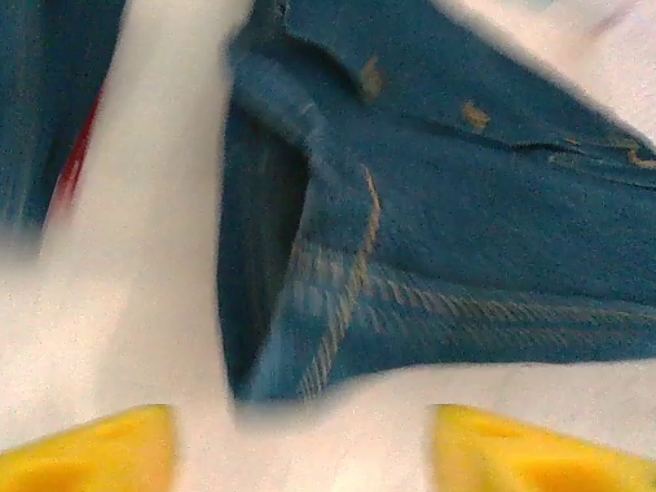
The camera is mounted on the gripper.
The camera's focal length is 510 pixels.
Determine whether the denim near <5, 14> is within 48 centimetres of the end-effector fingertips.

yes

